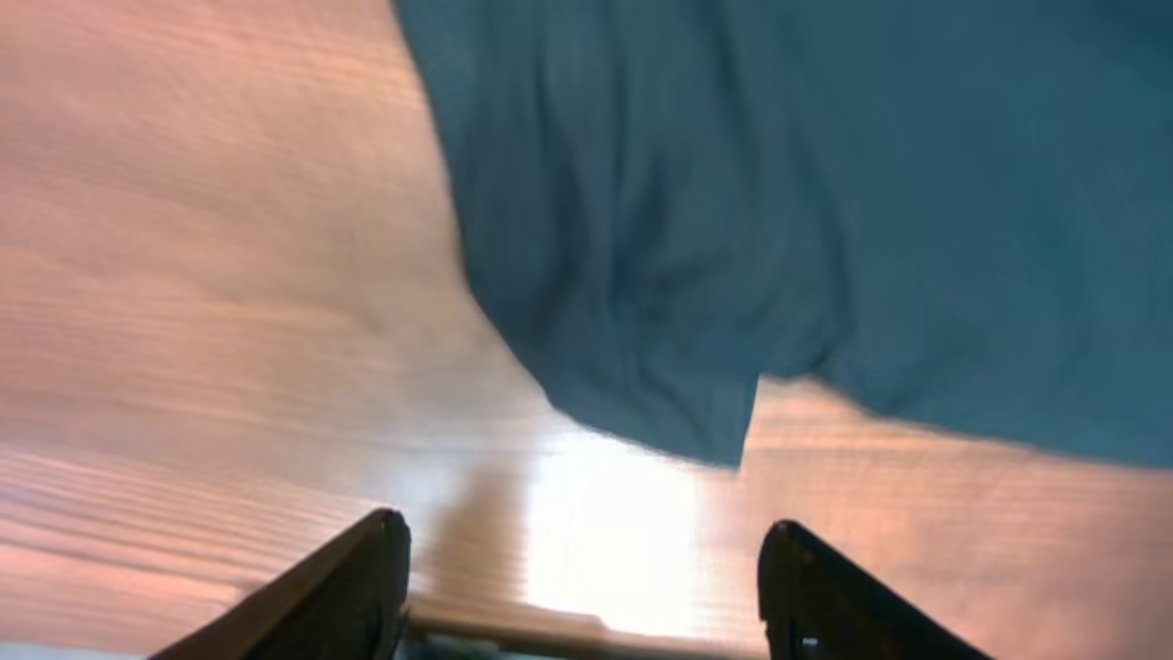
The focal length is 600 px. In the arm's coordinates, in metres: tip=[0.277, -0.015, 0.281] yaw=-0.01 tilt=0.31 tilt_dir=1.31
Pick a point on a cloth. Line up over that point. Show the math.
Cloth: at (833, 191)
Spot straight below the gripper: (552, 315)
Error right in the image ≈ 0.172 m
Error up in the image ≈ 0.078 m
Image right, in the arm's axes = (cos(yaw), sin(yaw)) = (cos(-0.01), sin(-0.01)) = (1.000, -0.010)
Image up, in the arm's axes = (-sin(yaw), cos(yaw)) = (0.010, 1.000)
Move = error right · image right + error up · image up = 0.172 · (1.000, -0.010) + 0.078 · (0.010, 1.000) = (0.173, 0.076) m
New position = tip + move = (0.277, -0.015) + (0.173, 0.076) = (0.450, 0.061) m
Length of the move = √(0.173² + 0.076²) = 0.189 m
Lined up before the move (within 0.02 m)? 0.189 ≥ 0.02, so no
